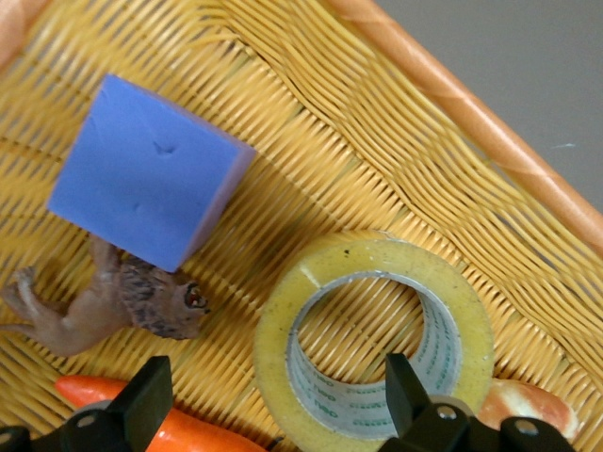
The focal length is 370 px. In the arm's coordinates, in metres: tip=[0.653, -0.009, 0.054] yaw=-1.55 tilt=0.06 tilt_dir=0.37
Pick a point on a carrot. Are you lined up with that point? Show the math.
Carrot: at (181, 433)
Spot straight below the gripper: (280, 354)
Offset right in the picture ≈ -0.057 m
Offset up in the picture ≈ -0.054 m
Picture right, in the arm's axes = (cos(yaw), sin(yaw)) = (cos(-1.55), sin(-1.55)) = (0.021, -1.000)
Picture up, in the arm's axes = (-sin(yaw), cos(yaw)) = (1.000, 0.021)
Move = offset right × picture right + offset up × picture up = -0.057 × (0.021, -1.000) + (-0.054) × (1.000, 0.021) = (-0.055, 0.056) m
Target = tip + move = (0.653, -0.009) + (-0.055, 0.056) = (0.598, 0.047) m
Length of the move = √((-0.055)² + 0.056²) = 0.078 m
Lined up (within 0.02 m)? 0.078 ≥ 0.02, so no
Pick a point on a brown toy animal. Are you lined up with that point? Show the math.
Brown toy animal: at (130, 292)
Spot straight below the gripper: (280, 354)
Offset right in the picture ≈ -0.077 m
Offset up in the picture ≈ 0.027 m
Picture right, in the arm's axes = (cos(yaw), sin(yaw)) = (cos(-1.55), sin(-1.55)) = (0.021, -1.000)
Picture up, in the arm's axes = (-sin(yaw), cos(yaw)) = (1.000, 0.021)
Move = offset right × picture right + offset up × picture up = -0.077 × (0.021, -1.000) + 0.027 × (1.000, 0.021) = (0.025, 0.078) m
Target = tip + move = (0.653, -0.009) + (0.025, 0.078) = (0.678, 0.069) m
Length of the move = √(0.025² + 0.078²) = 0.082 m
Lined up (within 0.02 m)? 0.082 ≥ 0.02, so no
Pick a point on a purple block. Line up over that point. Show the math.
Purple block: at (149, 178)
Spot straight below the gripper: (280, 354)
Offset right in the picture ≈ -0.051 m
Offset up in the picture ≈ 0.082 m
Picture right, in the arm's axes = (cos(yaw), sin(yaw)) = (cos(-1.55), sin(-1.55)) = (0.021, -1.000)
Picture up, in the arm's axes = (-sin(yaw), cos(yaw)) = (1.000, 0.021)
Move = offset right × picture right + offset up × picture up = -0.051 × (0.021, -1.000) + 0.082 × (1.000, 0.021) = (0.081, 0.053) m
Target = tip + move = (0.653, -0.009) + (0.081, 0.053) = (0.734, 0.044) m
Length of the move = √(0.081² + 0.053²) = 0.097 m
Already lined up (within 0.02 m)? 0.097 ≥ 0.02, so no
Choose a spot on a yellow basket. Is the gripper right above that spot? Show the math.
Yellow basket: at (369, 138)
Spot straight below the gripper: (280, 354)
Offset right in the picture ≈ 0.045 m
Offset up in the picture ≈ 0.103 m
Picture right, in the arm's axes = (cos(yaw), sin(yaw)) = (cos(-1.55), sin(-1.55)) = (0.021, -1.000)
Picture up, in the arm's axes = (-sin(yaw), cos(yaw)) = (1.000, 0.021)
Move = offset right × picture right + offset up × picture up = 0.045 × (0.021, -1.000) + 0.103 × (1.000, 0.021) = (0.104, -0.043) m
Target = tip + move = (0.653, -0.009) + (0.104, -0.043) = (0.757, -0.052) m
Length of the move = √(0.104² + (-0.043)²) = 0.113 m
Lined up (within 0.02 m)? 0.113 ≥ 0.02, so no
